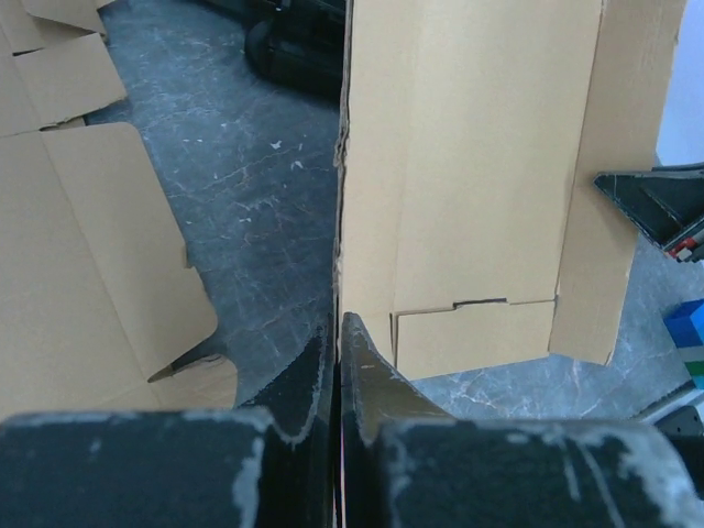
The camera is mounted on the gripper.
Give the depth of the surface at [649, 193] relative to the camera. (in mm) ~383 mm
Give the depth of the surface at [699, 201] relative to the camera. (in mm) ~365 mm
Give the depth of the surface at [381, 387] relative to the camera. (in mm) ~88 mm
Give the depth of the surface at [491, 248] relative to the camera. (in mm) ~393 mm
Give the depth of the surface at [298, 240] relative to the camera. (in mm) ~396 mm
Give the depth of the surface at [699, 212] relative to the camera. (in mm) ~367 mm
